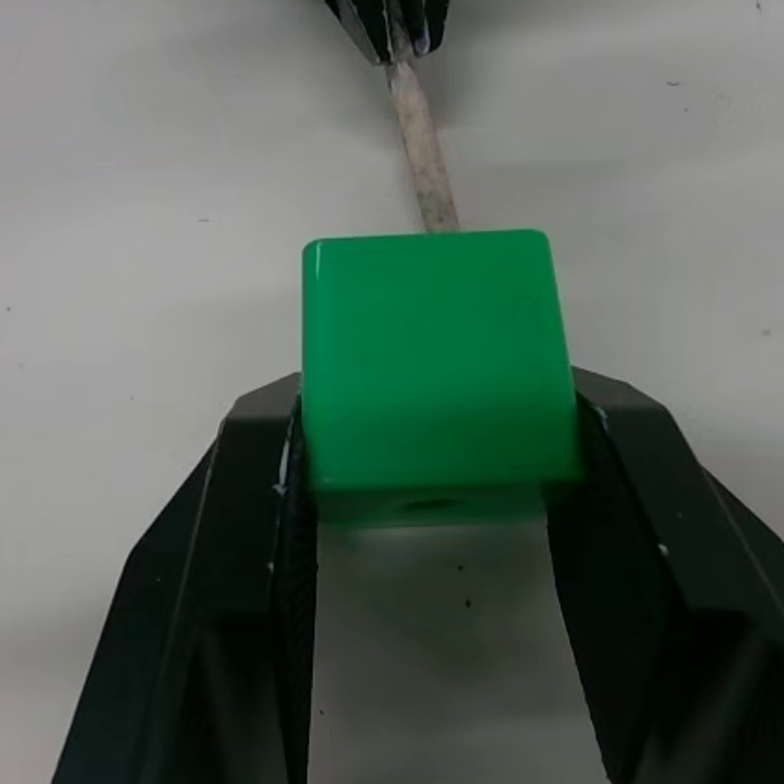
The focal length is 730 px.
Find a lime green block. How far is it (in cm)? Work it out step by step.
Location: (438, 380)
Edge pixels: (303, 385), (571, 372)
Apparent size = sqrt((571 - 303)**2 + (385 - 372)**2) = 268 px
Actual size ~ 2.7 cm
Distance from the camera = focal length * actual size / apparent size = 730 * 2.7 / 268 = 7.4 cm
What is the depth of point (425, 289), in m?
0.077
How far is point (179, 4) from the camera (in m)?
0.128
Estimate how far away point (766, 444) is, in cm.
9.8
